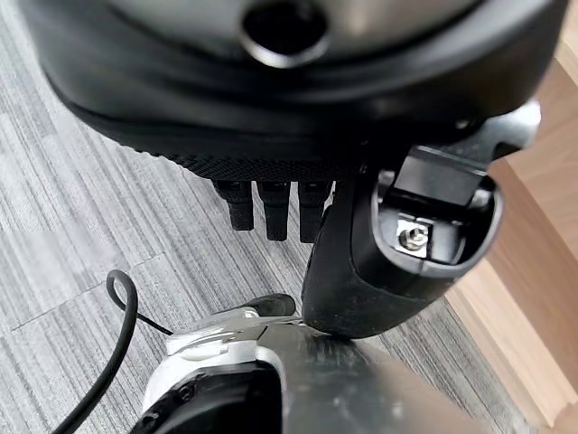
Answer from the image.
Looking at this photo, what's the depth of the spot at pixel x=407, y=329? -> ~59.0 cm
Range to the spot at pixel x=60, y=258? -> ~54.5 cm
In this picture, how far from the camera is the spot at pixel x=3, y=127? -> ~57.5 cm
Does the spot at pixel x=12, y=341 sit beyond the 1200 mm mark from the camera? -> no
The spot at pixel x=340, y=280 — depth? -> ~7.5 cm
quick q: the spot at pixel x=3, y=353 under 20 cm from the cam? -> no
